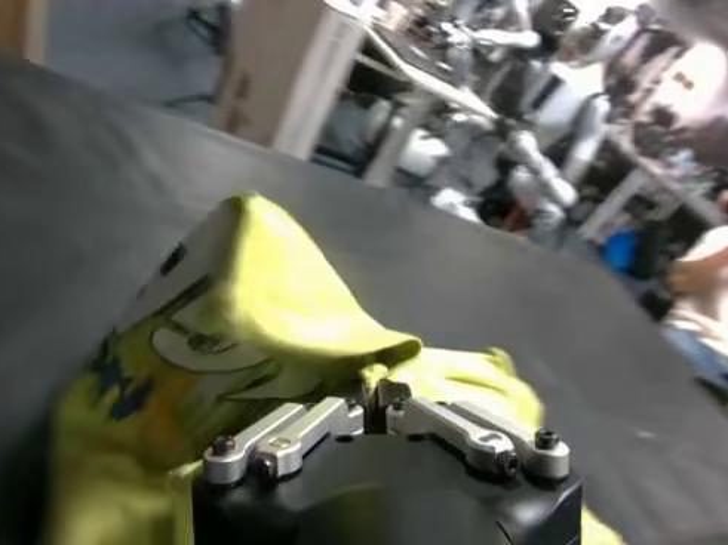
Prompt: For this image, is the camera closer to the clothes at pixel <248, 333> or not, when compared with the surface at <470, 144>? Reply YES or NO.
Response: YES

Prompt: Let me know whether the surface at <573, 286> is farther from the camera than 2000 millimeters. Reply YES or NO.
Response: NO

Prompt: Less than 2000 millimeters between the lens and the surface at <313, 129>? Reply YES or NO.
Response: YES

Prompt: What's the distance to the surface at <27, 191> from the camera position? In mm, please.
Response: ~362 millimeters

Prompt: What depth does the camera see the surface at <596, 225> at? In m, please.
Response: ~3.926 meters

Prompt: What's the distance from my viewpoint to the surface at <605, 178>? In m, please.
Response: ~4.215 meters

